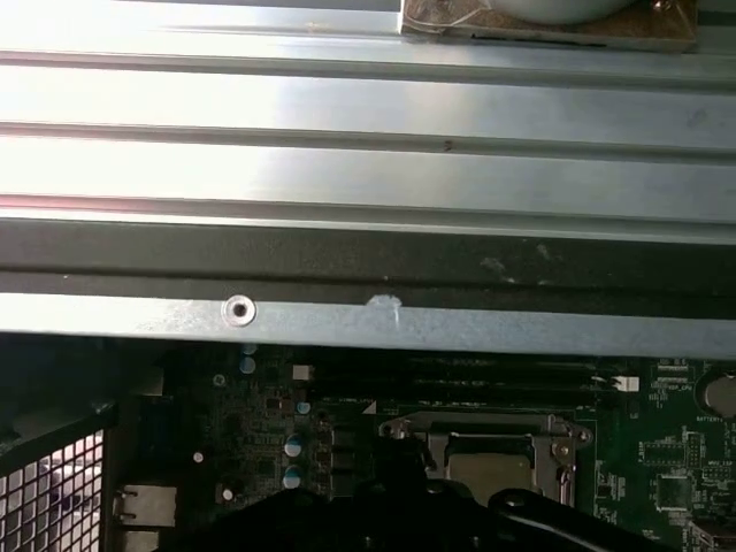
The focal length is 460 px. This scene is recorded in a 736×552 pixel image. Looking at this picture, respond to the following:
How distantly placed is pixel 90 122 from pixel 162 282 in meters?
0.23

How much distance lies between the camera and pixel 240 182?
251 mm

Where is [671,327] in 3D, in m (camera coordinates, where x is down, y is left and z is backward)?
(0.007, -0.049, -0.073)

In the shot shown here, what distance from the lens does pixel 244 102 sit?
0.825 feet

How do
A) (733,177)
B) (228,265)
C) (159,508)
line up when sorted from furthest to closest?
(733,177) → (159,508) → (228,265)

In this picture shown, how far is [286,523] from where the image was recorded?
3.85 inches

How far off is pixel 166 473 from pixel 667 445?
23.6 cm

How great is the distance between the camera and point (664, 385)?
0.723 ft

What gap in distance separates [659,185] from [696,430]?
0.13 meters

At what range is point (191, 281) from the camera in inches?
2.86

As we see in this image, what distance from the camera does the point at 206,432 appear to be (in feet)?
0.72

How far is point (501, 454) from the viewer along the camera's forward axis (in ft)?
0.69

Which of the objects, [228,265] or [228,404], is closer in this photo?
[228,265]

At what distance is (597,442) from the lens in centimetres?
21.9

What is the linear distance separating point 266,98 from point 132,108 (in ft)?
0.24

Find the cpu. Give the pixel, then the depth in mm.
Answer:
(490, 469), 210 mm

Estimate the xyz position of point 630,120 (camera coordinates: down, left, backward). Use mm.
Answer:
(-90, -148, -251)

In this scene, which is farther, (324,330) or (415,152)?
(415,152)
